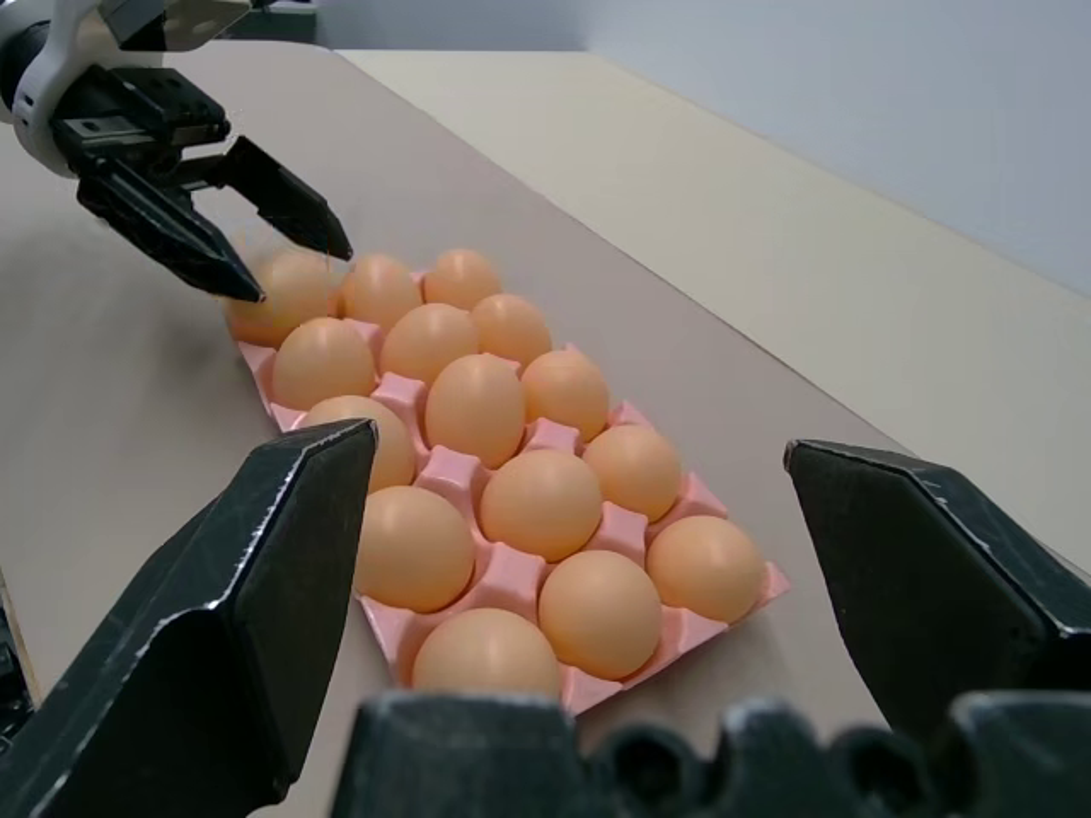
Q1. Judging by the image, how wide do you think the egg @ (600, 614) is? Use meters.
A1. 0.039 m

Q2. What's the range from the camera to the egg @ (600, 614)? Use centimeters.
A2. 20.3 cm

